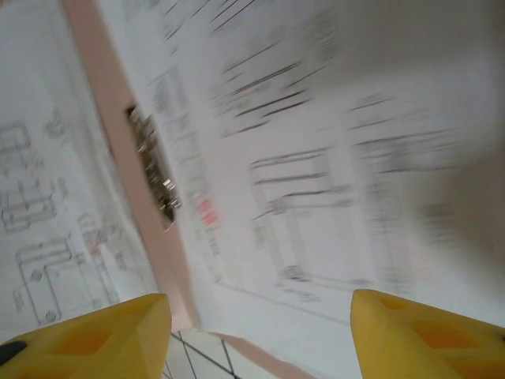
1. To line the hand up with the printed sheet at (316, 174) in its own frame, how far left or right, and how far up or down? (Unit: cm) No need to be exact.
Move the gripper 2 centimeters right and 2 centimeters up.
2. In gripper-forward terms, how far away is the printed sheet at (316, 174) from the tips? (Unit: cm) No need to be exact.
Close to 5 centimeters.
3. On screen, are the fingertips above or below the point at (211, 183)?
In the camera image, the fingertips are below the point at (211, 183).
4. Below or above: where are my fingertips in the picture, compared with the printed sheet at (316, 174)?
In the picture, the fingertips are below the printed sheet at (316, 174).
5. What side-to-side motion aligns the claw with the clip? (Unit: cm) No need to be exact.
8 centimeters left.
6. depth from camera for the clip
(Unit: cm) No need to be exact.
About 25 centimeters from the camera.
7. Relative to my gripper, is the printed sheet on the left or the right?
Confirmed: right.
